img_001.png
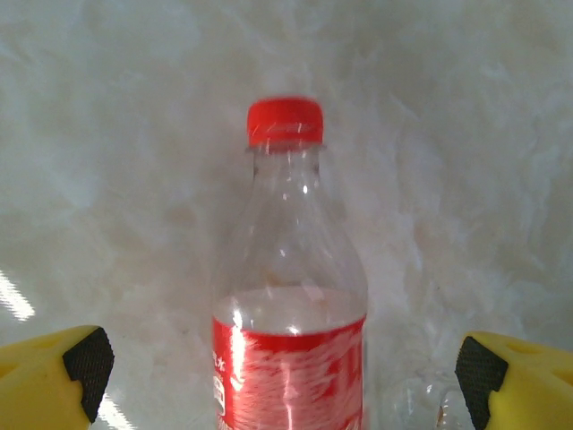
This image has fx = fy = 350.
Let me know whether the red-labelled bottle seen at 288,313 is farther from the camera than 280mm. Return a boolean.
False
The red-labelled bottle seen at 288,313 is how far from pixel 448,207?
125mm.
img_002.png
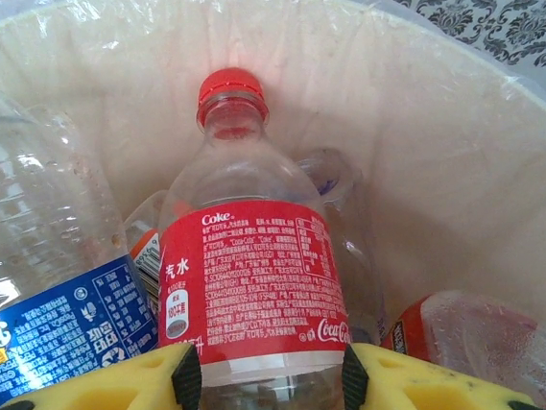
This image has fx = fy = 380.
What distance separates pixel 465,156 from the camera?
145mm.
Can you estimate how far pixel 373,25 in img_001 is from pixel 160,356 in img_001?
196mm.
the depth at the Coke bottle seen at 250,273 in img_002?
102mm.
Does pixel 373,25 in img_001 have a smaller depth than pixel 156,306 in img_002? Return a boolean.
False
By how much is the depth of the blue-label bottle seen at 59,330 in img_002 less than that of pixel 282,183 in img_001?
65mm.
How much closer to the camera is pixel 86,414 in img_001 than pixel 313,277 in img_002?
23mm.
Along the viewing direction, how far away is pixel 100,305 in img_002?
115mm.
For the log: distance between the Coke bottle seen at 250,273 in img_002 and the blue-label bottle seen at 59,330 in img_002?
59mm.
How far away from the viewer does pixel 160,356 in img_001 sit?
162mm.
